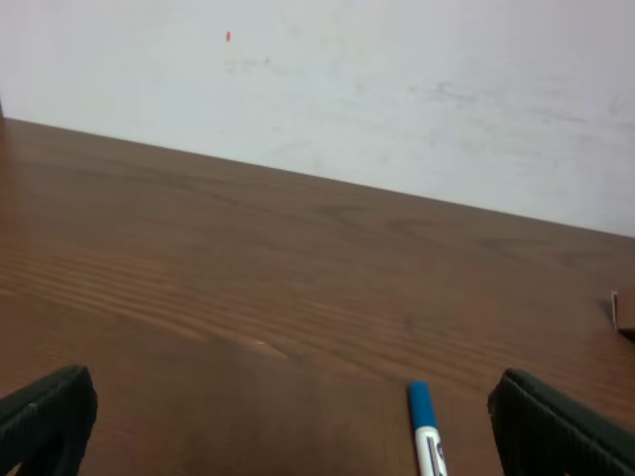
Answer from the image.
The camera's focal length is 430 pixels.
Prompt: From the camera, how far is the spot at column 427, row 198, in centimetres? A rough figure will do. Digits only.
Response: 63

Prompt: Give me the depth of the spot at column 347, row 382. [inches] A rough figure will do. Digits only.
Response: 12

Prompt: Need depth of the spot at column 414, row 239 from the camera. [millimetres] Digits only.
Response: 517

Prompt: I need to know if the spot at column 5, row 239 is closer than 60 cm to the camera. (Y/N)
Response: Y

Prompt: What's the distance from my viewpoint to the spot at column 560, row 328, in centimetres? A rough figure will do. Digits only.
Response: 41

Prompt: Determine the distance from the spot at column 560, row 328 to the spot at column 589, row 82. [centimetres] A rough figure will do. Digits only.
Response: 31

